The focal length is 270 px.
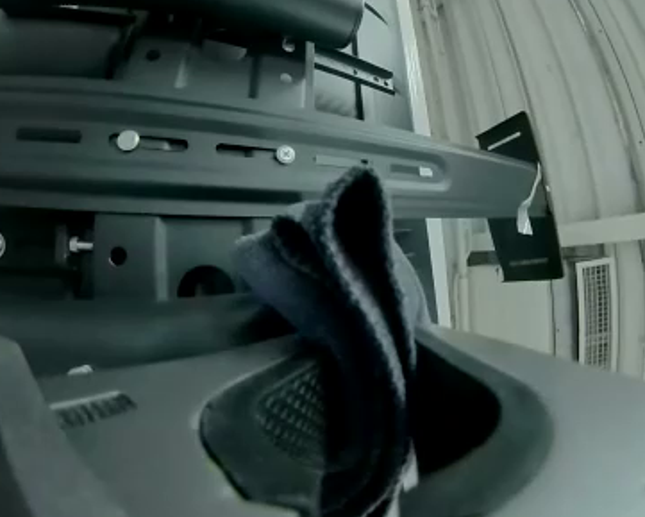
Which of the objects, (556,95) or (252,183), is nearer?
(252,183)

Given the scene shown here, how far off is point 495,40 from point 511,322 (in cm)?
175.7

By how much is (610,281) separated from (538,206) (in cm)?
98.9

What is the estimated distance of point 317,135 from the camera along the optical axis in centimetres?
16.6

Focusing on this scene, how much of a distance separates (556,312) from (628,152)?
0.81 m

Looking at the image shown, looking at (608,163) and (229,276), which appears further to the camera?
(608,163)

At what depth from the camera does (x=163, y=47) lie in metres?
0.13

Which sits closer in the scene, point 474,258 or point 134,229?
point 134,229

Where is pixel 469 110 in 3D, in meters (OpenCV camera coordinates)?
(0.976, -0.986, 1.463)

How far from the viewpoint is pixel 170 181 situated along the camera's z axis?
0.442 feet

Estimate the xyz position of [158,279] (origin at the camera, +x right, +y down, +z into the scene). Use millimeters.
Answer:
(-84, 13, 136)

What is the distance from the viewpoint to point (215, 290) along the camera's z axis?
5.87 inches

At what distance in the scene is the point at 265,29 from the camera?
14.3 cm

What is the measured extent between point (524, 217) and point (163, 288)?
13.09 inches

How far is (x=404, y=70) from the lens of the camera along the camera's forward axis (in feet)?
1.22

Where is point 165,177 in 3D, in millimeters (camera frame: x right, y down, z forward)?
(-84, -38, 134)

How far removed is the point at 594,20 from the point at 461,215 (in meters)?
1.69

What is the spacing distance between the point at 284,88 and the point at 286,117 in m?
0.03

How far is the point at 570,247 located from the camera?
90.2cm

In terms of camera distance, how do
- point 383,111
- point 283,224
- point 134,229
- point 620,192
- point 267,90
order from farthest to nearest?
point 620,192 > point 383,111 > point 267,90 > point 134,229 > point 283,224

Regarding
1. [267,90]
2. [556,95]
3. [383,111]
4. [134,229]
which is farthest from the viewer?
[556,95]

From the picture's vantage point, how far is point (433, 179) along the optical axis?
0.660ft

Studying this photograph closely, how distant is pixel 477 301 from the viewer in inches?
51.26
